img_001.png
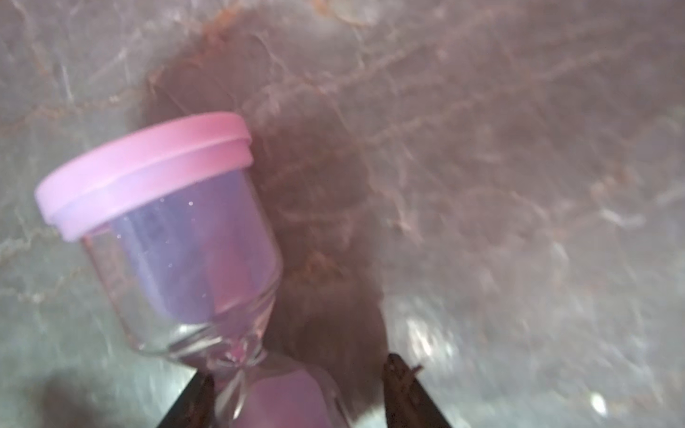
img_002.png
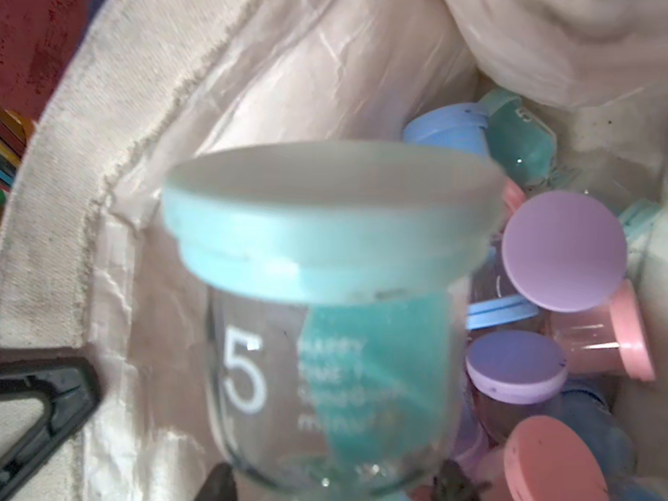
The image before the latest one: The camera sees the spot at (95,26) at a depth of 80 mm.
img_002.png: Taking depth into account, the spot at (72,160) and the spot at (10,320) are 53 mm apart.
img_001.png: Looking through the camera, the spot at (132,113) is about 85 mm away.
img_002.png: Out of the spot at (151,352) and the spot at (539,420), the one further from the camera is the spot at (539,420).
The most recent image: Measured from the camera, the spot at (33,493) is 154 mm away.
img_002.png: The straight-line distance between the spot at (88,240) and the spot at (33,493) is 75 mm.
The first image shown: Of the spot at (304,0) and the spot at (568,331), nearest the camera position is the spot at (304,0).
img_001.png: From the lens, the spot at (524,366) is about 109 mm away.
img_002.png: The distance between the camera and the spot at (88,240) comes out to 152 mm.
